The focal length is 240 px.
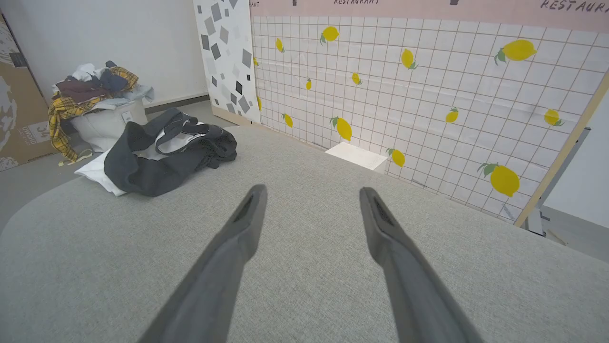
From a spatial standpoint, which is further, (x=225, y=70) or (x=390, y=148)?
(x=225, y=70)

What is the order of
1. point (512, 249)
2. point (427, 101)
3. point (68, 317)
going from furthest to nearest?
point (427, 101) > point (512, 249) > point (68, 317)

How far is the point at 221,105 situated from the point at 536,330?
1708 mm

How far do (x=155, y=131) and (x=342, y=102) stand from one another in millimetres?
755

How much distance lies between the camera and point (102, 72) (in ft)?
3.686

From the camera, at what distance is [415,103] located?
0.792 metres

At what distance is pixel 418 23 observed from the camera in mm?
696

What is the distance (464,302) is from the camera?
22.2cm

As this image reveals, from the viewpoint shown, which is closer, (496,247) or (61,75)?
(496,247)

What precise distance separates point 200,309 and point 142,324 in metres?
0.224

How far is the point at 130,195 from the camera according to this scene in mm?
370

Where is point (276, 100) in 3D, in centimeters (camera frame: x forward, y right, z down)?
(122.6, -14.9, -36.8)

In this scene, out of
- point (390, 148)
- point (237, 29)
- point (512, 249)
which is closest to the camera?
point (512, 249)

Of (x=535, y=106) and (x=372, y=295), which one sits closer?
(x=372, y=295)

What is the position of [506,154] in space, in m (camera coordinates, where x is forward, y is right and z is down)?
(0.678, 0.597, -0.050)

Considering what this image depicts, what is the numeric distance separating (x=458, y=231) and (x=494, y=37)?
0.600 m

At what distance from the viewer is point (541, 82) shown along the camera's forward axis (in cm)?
57.1

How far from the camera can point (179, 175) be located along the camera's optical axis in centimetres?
37.7

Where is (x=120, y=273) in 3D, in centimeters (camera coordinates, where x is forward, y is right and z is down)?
(25.7, -20.9, 11.6)

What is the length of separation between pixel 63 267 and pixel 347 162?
1.460 ft

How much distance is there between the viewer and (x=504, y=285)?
0.781 ft

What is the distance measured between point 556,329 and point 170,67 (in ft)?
7.126

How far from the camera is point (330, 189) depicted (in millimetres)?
376
